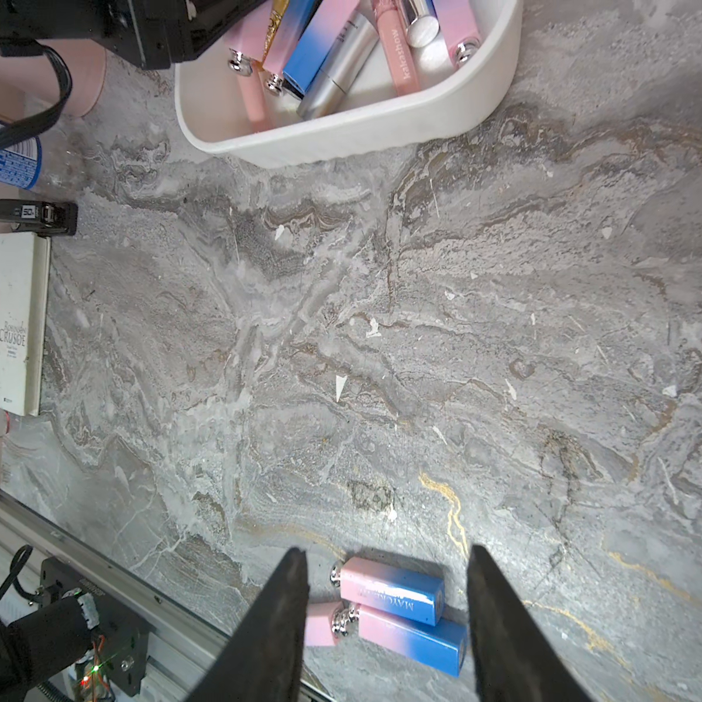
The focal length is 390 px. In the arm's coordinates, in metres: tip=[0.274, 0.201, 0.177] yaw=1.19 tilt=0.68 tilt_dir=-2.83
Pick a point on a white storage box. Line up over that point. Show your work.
White storage box: at (378, 120)
Spot straight below the gripper: (515, 447)
Gap right in the image ≈ -0.062 m
Gap up in the image ≈ 0.176 m
Image right, in the arm's axes = (cos(yaw), sin(yaw)) = (cos(1.19), sin(1.19)) = (0.372, 0.928)
Image up, in the arm's axes = (-sin(yaw), cos(yaw)) = (-0.928, 0.372)
Move = gap right × image right + gap up × image up = -0.062 × (0.372, 0.928) + 0.176 × (-0.928, 0.372) = (-0.186, 0.008) m
Goal = tip + move = (0.274, 0.201) + (-0.186, 0.008) = (0.088, 0.209) m
Length of the move = √((-0.186)² + 0.008²) = 0.186 m
Lined up before moving (within 0.02 m)? 0.186 ≥ 0.02, so no
